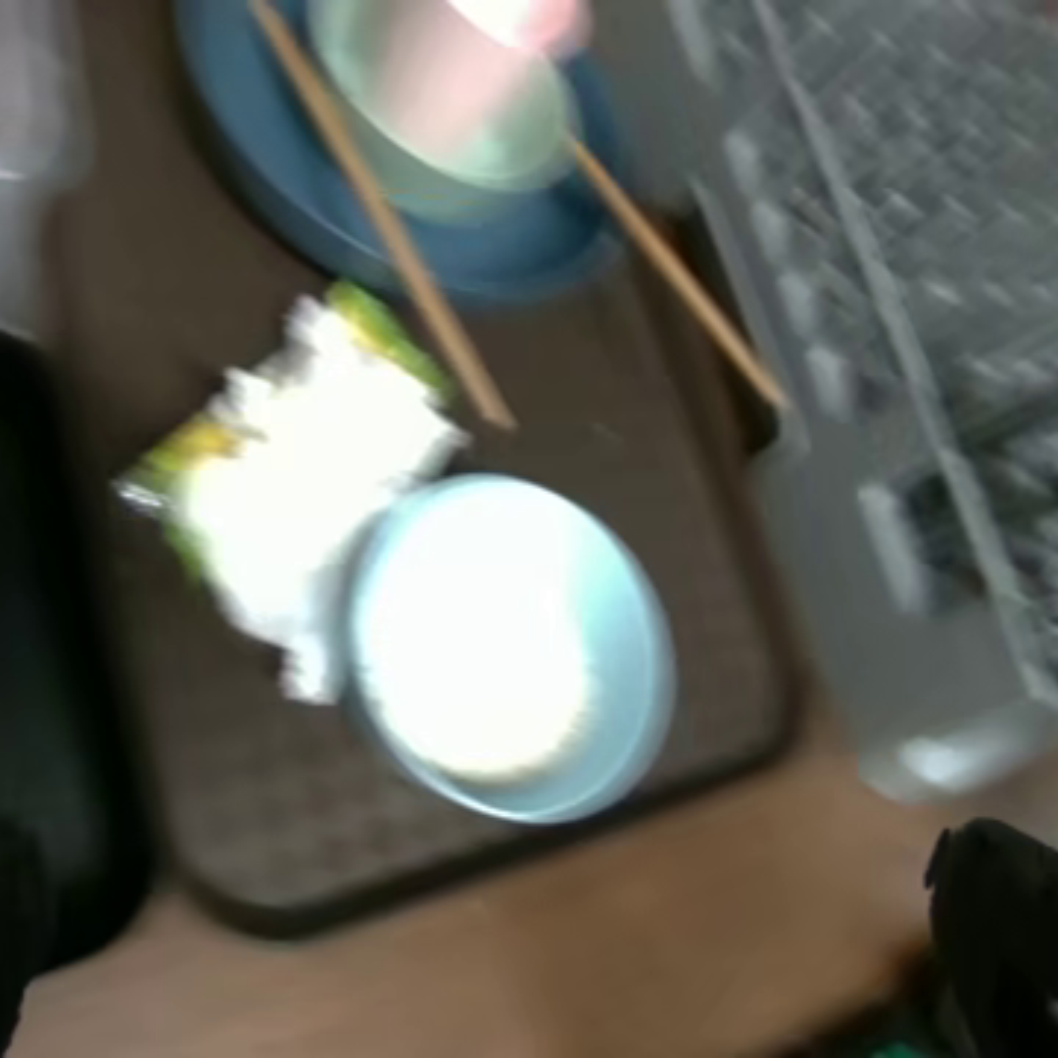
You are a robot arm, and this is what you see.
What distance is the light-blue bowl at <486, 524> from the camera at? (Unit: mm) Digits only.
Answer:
370
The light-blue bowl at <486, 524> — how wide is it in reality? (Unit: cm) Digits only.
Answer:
12.8
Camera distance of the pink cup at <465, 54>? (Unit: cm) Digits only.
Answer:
37.1
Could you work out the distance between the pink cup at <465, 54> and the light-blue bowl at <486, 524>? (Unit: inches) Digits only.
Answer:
7.2
